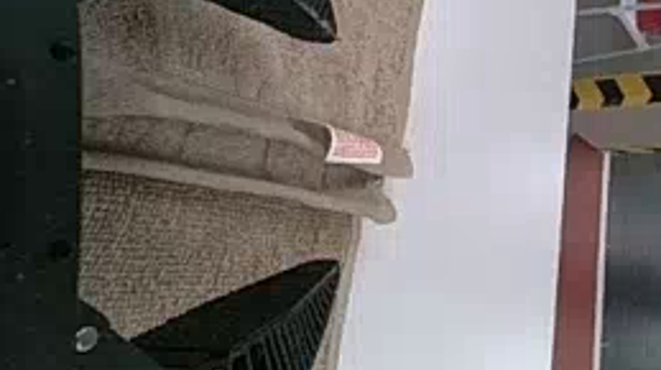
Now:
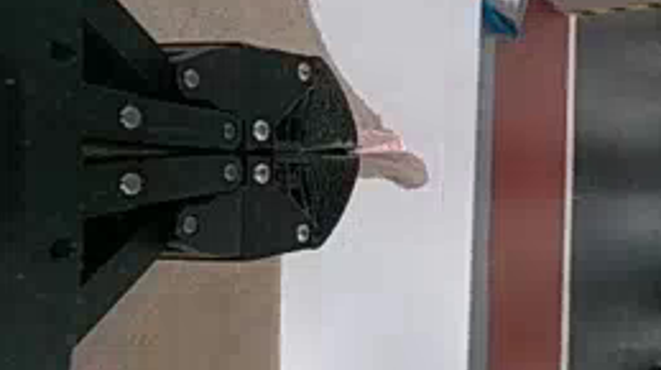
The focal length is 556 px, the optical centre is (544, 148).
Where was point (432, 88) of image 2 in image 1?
out of view
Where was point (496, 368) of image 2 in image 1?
out of view
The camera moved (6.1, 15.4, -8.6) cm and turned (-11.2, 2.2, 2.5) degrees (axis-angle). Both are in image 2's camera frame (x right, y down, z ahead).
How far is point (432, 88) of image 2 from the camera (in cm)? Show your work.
Same point in image 1: out of view, so can't triangulate
Depth by eye ≈ 47.0 cm
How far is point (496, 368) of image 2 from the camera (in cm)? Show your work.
Same point in image 1: out of view, so can't triangulate
Depth by eye ≈ 247.0 cm
